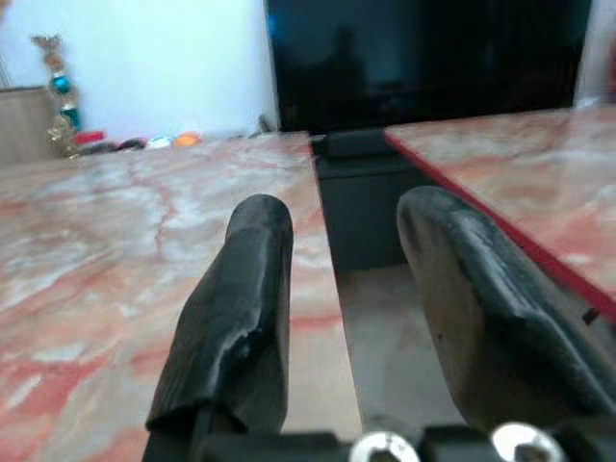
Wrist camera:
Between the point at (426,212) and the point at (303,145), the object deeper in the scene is the point at (303,145).
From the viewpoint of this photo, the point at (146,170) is 72.0 cm away.
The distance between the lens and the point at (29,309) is 28.5 cm.
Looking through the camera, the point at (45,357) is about 23.0 cm away.
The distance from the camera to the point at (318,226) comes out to 38.3 cm.
